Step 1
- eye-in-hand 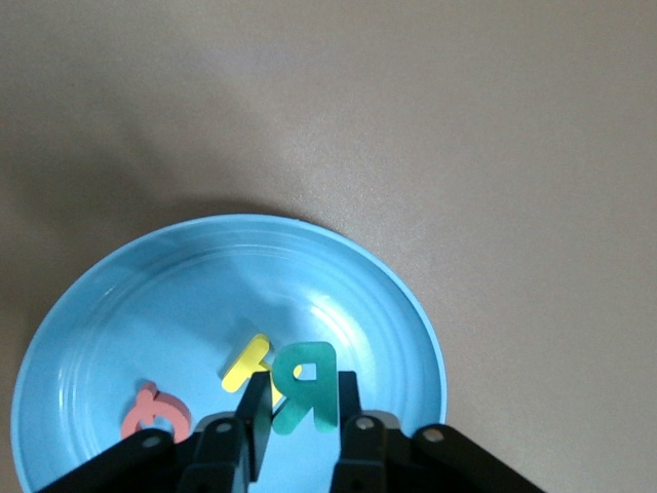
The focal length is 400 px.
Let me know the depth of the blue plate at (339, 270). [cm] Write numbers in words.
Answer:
nineteen centimetres
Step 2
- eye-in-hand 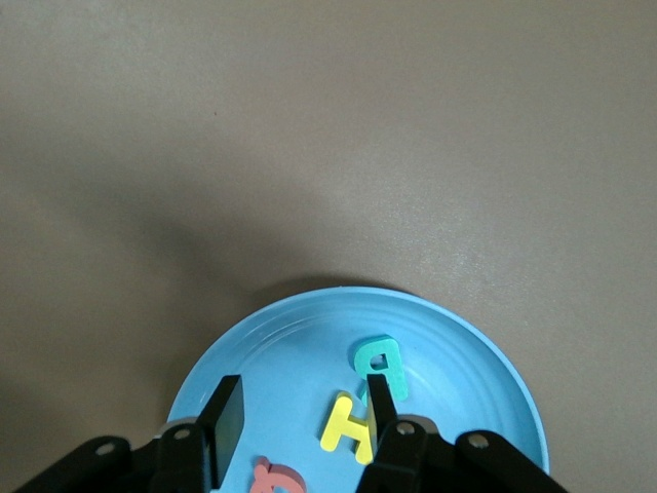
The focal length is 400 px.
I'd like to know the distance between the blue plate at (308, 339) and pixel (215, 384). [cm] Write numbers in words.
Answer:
five centimetres
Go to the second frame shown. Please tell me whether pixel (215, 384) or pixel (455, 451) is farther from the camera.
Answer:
pixel (215, 384)
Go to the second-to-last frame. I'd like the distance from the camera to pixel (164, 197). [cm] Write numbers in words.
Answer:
eighteen centimetres
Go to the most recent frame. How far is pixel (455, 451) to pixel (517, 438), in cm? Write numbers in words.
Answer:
twelve centimetres
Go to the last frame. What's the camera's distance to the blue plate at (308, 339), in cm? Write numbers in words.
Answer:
twenty-one centimetres
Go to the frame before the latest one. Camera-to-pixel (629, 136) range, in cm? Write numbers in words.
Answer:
twenty-two centimetres
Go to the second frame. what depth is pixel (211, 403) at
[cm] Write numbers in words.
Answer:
thirteen centimetres
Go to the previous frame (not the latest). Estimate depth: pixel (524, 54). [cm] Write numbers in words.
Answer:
twenty centimetres
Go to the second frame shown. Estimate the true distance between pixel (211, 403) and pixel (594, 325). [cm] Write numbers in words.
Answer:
twenty centimetres
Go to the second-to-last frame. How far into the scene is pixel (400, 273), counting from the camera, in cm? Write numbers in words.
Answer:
twenty-one centimetres
